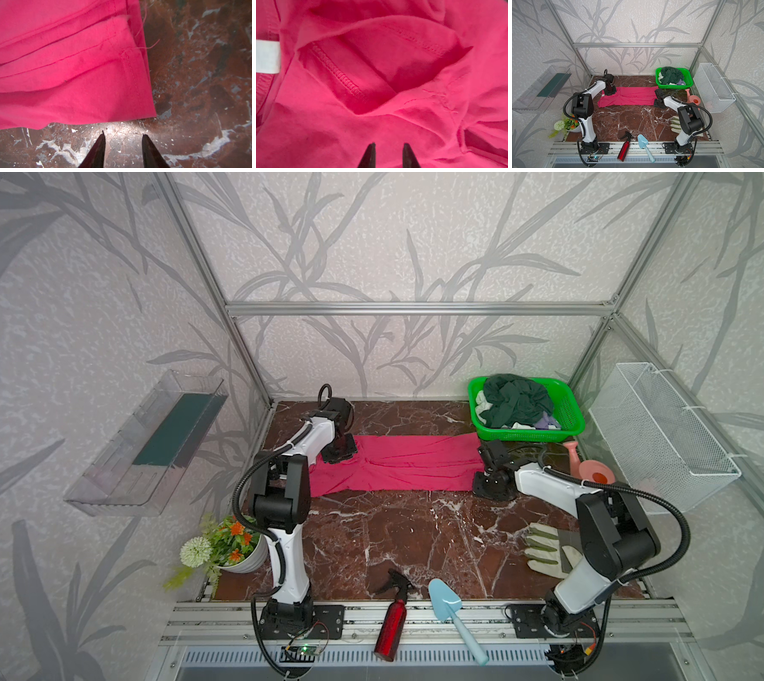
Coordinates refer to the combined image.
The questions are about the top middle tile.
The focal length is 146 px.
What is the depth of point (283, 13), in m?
0.11
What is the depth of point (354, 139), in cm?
13.7
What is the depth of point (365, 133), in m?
0.14
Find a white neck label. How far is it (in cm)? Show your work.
Location: (265, 56)
Edge pixels: (263, 73), (266, 40)
Size in pixels = √((266 − 263)² + (73 − 40)²) = 33 px
True size ≈ 2.6 cm
Distance from the camera = focal length × true size / size in pixels = 146 × 2.6 / 33 = 11.5 cm
